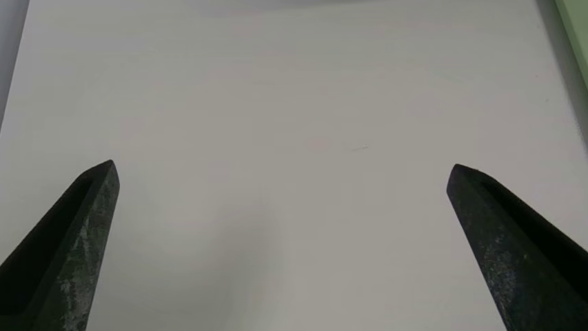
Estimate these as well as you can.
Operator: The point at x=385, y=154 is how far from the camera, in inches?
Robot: 12.0
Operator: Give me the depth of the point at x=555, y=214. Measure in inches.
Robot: 11.0
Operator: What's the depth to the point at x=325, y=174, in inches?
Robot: 11.8
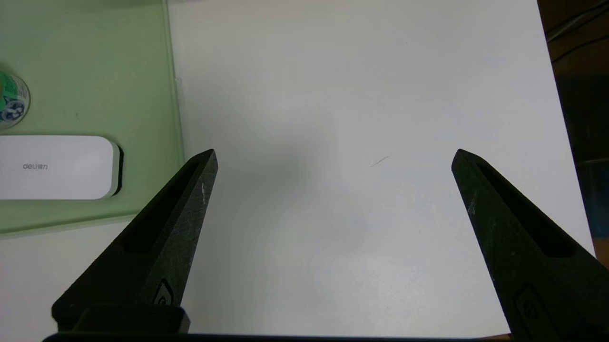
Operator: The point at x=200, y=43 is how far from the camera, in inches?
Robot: 13.3
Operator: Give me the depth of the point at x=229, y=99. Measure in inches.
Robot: 13.0
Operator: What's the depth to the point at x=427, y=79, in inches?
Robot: 13.1
